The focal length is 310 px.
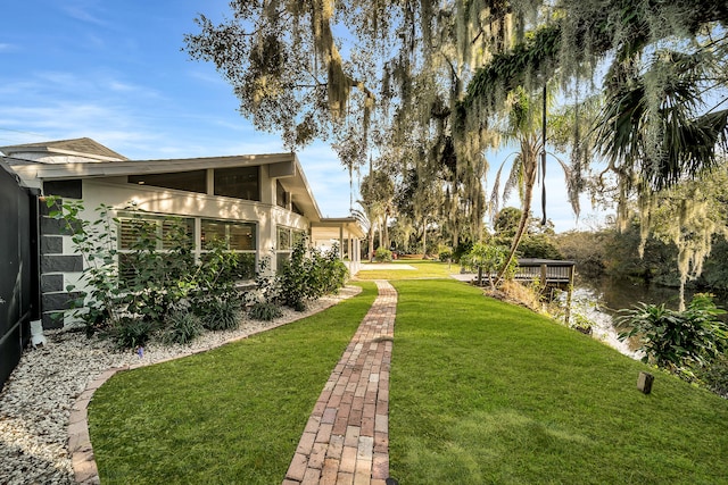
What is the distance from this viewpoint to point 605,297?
1717 centimetres

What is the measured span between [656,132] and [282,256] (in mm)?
8528

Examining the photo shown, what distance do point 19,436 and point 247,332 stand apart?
11.0 feet

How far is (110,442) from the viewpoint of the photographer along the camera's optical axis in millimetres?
2480

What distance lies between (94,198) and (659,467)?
25.9ft

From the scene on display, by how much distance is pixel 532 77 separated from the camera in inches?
190

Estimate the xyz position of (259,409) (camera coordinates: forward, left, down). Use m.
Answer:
(3.03, 1.01, 1.63)

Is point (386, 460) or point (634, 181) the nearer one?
point (386, 460)

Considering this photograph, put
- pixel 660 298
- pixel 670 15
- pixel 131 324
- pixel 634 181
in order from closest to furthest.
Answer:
pixel 670 15 < pixel 131 324 < pixel 634 181 < pixel 660 298

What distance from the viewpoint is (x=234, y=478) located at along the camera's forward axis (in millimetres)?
2123

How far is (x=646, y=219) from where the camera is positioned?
6633 millimetres

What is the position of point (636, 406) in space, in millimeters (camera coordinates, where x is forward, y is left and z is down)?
(3252, -2846, 1711)

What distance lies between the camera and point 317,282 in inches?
328

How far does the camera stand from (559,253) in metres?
28.2

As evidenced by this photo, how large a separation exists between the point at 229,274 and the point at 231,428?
378 centimetres

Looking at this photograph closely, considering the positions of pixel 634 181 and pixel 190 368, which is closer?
pixel 190 368

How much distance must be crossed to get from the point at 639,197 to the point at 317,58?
725 cm

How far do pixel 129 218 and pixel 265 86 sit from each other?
4.28m

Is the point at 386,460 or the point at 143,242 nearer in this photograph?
the point at 386,460

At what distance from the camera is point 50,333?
4.95 meters

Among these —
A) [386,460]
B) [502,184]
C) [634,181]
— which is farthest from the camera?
[502,184]

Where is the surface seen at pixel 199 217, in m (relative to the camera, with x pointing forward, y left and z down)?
(6.78, 3.58, -0.54)

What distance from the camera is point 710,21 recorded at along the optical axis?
2.90 m
